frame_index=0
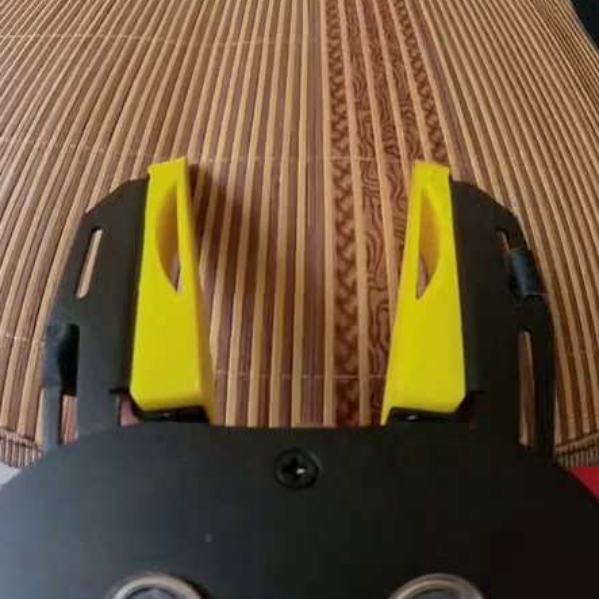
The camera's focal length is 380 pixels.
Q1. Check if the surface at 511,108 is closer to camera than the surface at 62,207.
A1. No

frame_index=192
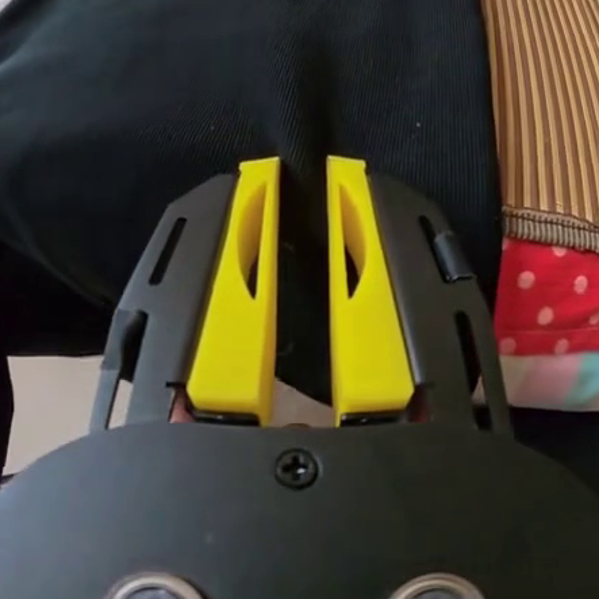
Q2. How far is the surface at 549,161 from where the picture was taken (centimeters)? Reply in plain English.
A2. It's roughly 18.1 cm from the lens.

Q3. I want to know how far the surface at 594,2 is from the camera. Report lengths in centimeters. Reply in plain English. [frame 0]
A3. Depth: 21.8 cm.

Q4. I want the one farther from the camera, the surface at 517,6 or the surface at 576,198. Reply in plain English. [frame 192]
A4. The surface at 517,6 is the farther one.

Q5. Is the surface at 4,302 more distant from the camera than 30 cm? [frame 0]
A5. No

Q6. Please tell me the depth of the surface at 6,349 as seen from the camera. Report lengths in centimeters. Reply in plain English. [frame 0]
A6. Close to 14.2 cm.

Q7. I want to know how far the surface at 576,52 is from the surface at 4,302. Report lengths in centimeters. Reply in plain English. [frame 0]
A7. My estimate is 44.4 cm.

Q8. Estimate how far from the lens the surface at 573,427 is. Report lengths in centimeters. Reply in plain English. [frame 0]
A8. About 15.5 cm.

